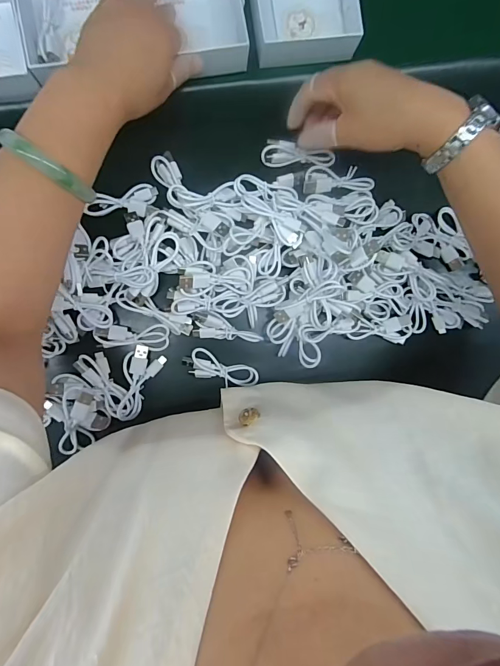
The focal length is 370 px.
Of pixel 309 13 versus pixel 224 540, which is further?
pixel 309 13

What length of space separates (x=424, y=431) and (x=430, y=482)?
36mm

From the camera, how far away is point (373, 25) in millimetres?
925

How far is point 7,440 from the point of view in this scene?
0.611 feet

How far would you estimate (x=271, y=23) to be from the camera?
15.13 inches

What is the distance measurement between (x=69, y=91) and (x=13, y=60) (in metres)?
0.179

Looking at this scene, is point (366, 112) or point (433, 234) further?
point (433, 234)

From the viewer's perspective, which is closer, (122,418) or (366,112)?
(366,112)

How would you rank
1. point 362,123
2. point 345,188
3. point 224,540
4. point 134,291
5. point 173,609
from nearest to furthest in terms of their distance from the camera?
1. point 173,609
2. point 224,540
3. point 362,123
4. point 134,291
5. point 345,188

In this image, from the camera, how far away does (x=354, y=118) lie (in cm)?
29.9

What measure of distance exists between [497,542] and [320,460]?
9.2 cm

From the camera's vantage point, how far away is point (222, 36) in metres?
0.387

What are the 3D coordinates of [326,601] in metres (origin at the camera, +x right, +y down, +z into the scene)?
(0.032, 0.113, 0.155)

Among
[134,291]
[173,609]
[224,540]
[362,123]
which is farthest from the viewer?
[134,291]

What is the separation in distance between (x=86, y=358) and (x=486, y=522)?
0.324 meters

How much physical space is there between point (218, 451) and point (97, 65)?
28.3cm

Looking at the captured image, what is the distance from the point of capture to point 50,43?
354 millimetres

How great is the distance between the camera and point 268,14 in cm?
38.4

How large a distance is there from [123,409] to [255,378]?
13.2cm

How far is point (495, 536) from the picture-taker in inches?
6.64

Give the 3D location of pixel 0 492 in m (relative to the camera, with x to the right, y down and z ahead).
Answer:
(-0.113, 0.073, 0.168)

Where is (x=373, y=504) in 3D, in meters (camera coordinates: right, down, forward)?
(0.066, 0.092, 0.198)

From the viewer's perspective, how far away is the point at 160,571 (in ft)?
0.530
